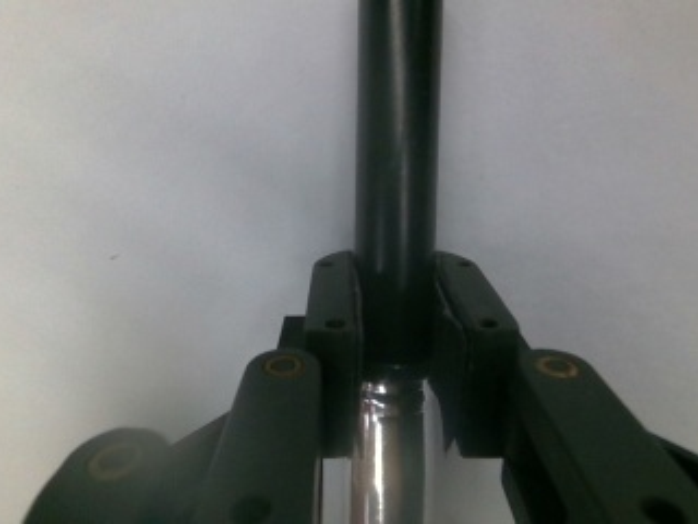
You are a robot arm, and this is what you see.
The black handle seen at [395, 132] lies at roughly 7.8 centimetres from the camera.
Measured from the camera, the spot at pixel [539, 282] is 10.8 centimetres away.
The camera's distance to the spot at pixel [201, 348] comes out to 11.5 centimetres.
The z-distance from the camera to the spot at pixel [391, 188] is 7.8 centimetres.
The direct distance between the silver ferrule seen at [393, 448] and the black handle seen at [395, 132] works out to 5.5 centimetres.
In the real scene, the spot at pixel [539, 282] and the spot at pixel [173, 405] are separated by 9.3 centimetres, point to point.
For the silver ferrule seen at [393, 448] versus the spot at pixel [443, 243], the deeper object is the spot at pixel [443, 243].
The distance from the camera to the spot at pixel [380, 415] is 8.5 centimetres.
